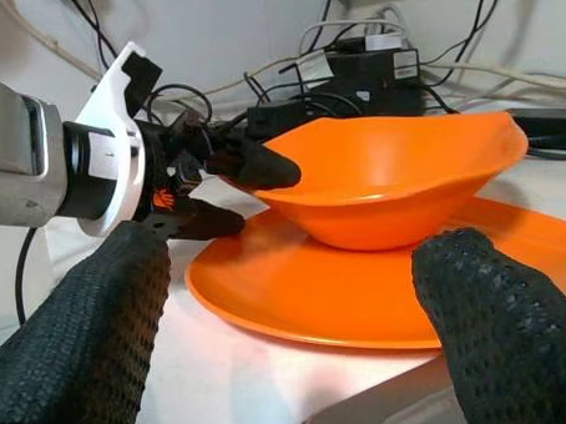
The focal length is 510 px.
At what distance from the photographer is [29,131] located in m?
0.227

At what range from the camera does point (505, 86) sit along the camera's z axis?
2.047 ft

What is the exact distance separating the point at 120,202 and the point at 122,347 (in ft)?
0.606

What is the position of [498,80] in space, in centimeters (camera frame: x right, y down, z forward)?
(27.1, -16.7, 63.3)

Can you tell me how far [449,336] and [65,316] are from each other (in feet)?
0.208

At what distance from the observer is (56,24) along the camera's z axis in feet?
2.171

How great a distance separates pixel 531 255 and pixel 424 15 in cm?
54.9

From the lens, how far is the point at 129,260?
0.273 feet

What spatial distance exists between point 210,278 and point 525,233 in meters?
0.193

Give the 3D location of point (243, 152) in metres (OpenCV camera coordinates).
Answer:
(-0.023, -0.034, 0.284)

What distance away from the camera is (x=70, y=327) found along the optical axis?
0.211 feet

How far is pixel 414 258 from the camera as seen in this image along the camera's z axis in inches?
4.11

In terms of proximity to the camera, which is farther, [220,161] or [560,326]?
[220,161]

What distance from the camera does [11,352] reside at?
0.062m

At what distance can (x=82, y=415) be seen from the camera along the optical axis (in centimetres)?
6.0

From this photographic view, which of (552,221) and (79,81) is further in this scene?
(79,81)

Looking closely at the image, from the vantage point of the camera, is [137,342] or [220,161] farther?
[220,161]
